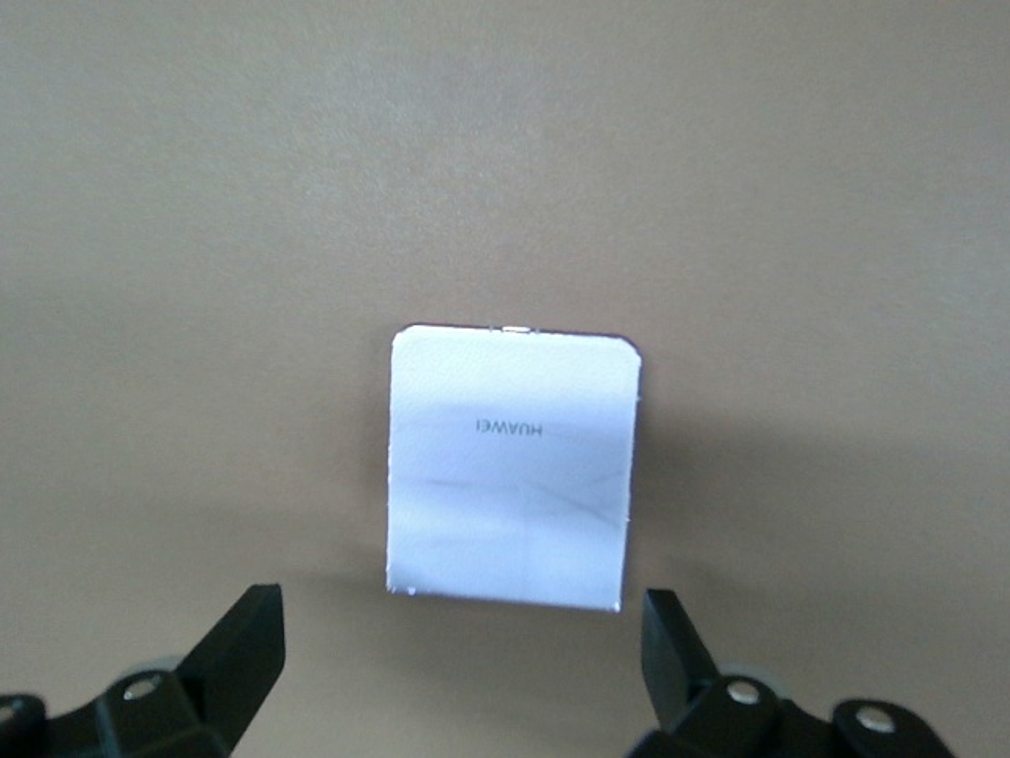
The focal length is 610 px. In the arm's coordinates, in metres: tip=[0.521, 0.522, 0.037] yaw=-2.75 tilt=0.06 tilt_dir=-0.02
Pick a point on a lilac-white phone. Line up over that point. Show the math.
Lilac-white phone: at (510, 465)
Spot straight below the gripper: (478, 565)
Gap right in the picture ≈ 0.010 m
Gap up in the picture ≈ 0.033 m
Picture right, in the arm's axes = (cos(yaw), sin(yaw)) = (cos(-2.75), sin(-2.75)) = (-0.924, -0.382)
Picture up, in the arm's axes = (-sin(yaw), cos(yaw)) = (0.382, -0.924)
Move = gap right × picture right + gap up × picture up = 0.010 × (-0.924, -0.382) + 0.033 × (0.382, -0.924) = (0.003, -0.034) m
New position = tip + move = (0.521, 0.522) + (0.003, -0.034) = (0.524, 0.488) m
Distance to move = √(0.003² + (-0.034)²) = 0.034 m
Lined up to begin with (within 0.02 m)? 0.034 ≥ 0.02, so no
